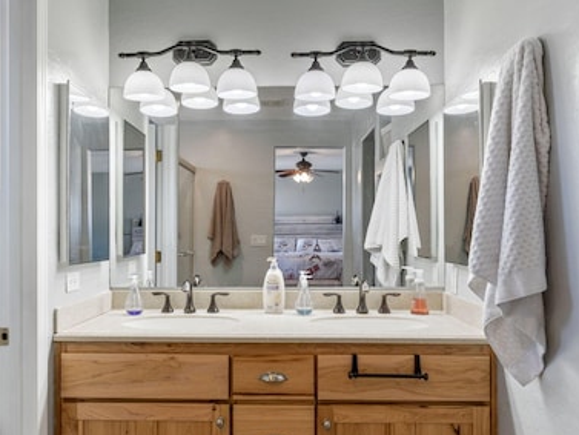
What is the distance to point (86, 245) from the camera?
6.52 ft

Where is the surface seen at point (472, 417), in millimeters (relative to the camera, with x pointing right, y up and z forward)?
(625, -686, 1726)

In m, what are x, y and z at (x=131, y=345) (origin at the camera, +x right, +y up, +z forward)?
(-0.56, -0.45, 1.72)

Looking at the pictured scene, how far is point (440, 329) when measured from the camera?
187 cm

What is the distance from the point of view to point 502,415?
170 centimetres

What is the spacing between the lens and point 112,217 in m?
2.26

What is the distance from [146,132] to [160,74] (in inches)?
11.3

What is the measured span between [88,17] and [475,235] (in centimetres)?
178

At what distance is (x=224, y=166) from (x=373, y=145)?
2.32 feet

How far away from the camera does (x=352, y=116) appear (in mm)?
2383

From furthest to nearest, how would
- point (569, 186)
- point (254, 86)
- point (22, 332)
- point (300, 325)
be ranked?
point (254, 86) > point (300, 325) > point (22, 332) > point (569, 186)

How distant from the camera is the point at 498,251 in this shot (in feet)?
4.77

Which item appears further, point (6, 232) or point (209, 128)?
point (209, 128)

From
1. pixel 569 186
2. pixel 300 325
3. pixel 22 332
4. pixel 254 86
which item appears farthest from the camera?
pixel 254 86

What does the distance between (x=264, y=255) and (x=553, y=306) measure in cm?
127

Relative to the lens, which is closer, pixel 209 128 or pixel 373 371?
pixel 373 371

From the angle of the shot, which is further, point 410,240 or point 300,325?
point 410,240

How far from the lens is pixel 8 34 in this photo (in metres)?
1.63

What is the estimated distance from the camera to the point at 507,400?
1.67 metres

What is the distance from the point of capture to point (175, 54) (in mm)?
2335

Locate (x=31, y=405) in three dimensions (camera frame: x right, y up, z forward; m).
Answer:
(-0.85, -0.62, 1.60)

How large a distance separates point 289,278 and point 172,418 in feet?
2.83

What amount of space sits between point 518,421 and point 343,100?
4.87 ft
